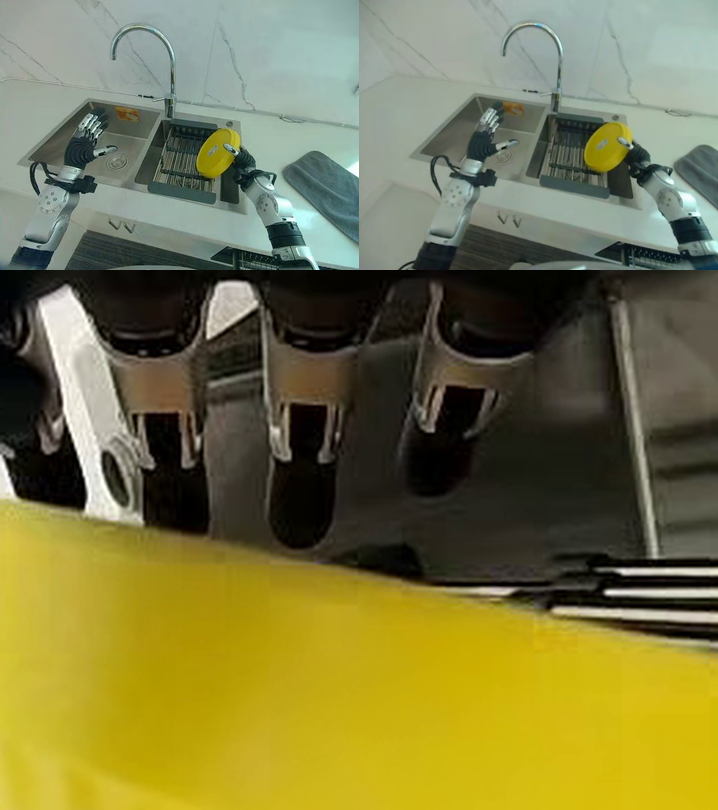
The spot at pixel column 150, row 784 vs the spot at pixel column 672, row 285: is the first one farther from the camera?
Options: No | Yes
No
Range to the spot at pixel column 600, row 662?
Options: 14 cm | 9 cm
9 cm
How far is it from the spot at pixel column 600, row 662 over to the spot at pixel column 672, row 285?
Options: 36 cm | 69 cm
36 cm
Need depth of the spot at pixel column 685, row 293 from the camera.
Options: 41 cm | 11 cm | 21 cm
41 cm
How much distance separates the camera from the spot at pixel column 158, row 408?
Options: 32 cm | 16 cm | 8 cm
16 cm
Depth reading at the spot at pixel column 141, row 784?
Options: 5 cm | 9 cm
9 cm
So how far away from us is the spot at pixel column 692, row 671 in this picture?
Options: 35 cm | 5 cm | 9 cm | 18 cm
9 cm
